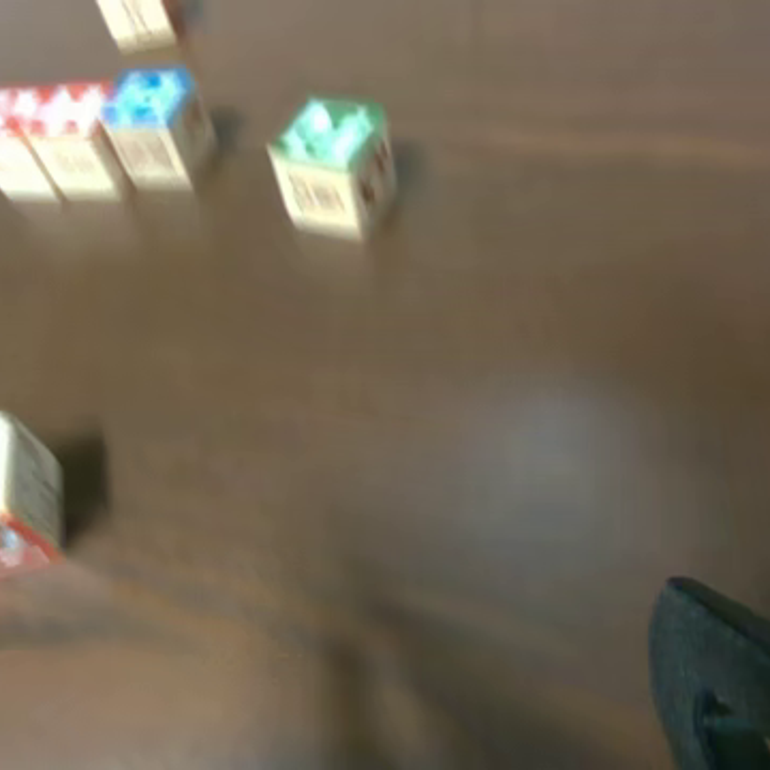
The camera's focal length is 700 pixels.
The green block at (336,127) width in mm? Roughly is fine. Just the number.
30

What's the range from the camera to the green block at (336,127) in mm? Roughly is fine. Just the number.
226

